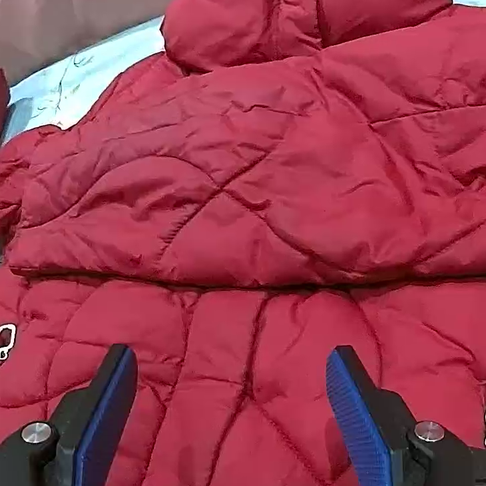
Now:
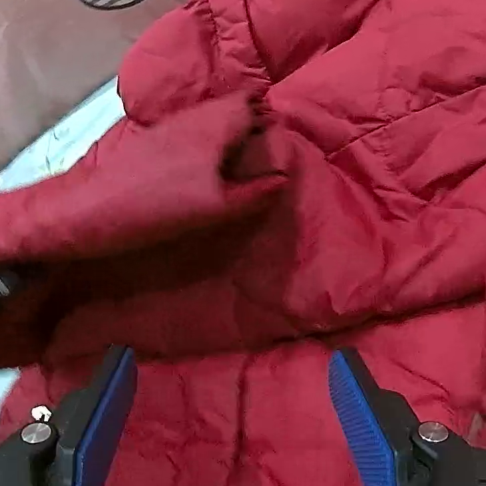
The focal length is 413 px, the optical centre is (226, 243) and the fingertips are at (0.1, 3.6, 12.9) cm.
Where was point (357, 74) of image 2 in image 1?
[423, 58]
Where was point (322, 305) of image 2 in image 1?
[355, 257]
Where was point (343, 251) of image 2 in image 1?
[380, 212]
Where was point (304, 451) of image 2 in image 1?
[318, 400]
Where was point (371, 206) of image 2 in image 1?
[412, 178]
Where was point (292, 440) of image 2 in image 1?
[306, 387]
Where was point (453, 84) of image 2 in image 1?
out of view
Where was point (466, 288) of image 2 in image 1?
out of view
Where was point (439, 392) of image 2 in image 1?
[464, 355]
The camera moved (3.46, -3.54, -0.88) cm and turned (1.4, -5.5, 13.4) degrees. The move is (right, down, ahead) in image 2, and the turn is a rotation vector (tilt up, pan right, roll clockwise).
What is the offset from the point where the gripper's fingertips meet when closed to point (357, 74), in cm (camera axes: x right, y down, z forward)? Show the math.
Same point in image 1: (423, 58)
Lens distortion: too large to triangulate
Estimated depth ≈ 21.1 cm
Right of the camera ≈ 7.4 cm
Down from the camera ≈ -9.5 cm
Offset = (right, down, depth) - fingertips = (7.4, -9.5, 21.1) - (0.1, 3.6, 12.9) = (7.3, -13.1, 8.2) cm
If I closed now, would that point be between the fingertips? no
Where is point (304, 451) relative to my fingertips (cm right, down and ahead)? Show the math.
Same point in image 1: (318, 400)
Lens distortion: large, but it mostly cancels out here
With the camera's turn undone = (318, 400) rotated by (-1.4, 5.5, -13.4) degrees = (398, 385)
Disparity in x = 398 - 304 = 94 px
Pixels from centre = 398 - 226 = 172 px
Depth = (focal length · move right - pixels from centre · move ahead) / disparity = (413 · 3.46 - 172 · (-0.88)) / 94 = (1428.98 - (-151.36)) / 94 = 1580.34 / 94 = 16.8 cm
Right of the camera ≈ 3.5 cm
Down from the camera ≈ 9.4 cm
Offset = (right, down, depth) - fingertips = (3.5, 9.4, 16.8) - (0.1, 3.6, 12.9) = (3.4, 5.8, 3.9) cm
If I closed now, would that point be between the fingertips? no
